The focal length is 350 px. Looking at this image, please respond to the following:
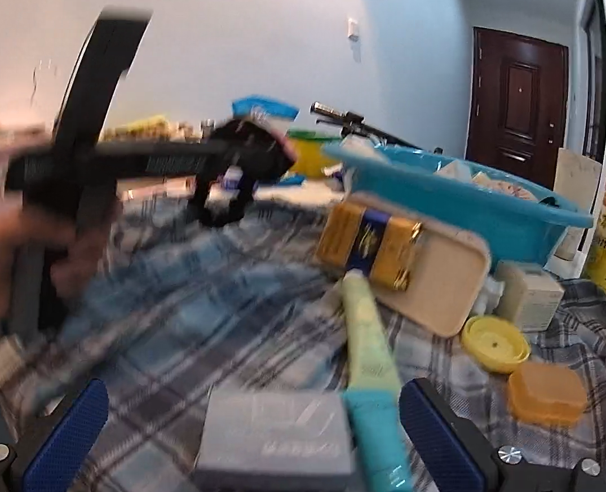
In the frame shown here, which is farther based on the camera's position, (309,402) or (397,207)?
(397,207)

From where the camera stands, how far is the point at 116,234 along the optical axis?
299 millimetres

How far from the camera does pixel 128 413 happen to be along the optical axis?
145mm

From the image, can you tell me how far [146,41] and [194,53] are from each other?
0.514 feet

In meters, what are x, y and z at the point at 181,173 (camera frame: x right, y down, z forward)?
(-0.064, -0.040, 0.175)

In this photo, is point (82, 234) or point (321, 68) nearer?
point (82, 234)

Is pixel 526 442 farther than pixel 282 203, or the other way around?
pixel 282 203

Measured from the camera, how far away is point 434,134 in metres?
2.69

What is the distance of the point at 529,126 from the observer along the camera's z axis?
3204mm

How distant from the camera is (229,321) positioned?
0.740 feet

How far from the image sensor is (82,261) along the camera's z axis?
0.627 feet

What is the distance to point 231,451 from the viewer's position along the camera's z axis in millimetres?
118

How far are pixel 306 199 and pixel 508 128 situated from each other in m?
3.95

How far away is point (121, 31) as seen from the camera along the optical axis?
14.0cm

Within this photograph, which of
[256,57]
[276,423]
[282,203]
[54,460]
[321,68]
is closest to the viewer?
[54,460]

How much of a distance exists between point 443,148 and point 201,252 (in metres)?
3.21

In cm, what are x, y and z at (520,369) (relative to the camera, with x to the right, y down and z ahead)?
(14.7, 7.5, 18.6)

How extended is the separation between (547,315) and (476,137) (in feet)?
13.56

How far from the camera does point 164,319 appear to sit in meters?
0.20

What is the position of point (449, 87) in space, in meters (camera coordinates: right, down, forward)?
(1.370, -1.457, 2.745)

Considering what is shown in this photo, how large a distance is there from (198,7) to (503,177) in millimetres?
883

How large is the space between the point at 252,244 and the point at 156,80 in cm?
69.5

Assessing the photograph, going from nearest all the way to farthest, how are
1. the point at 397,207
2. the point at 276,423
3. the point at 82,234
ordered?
the point at 276,423 → the point at 82,234 → the point at 397,207
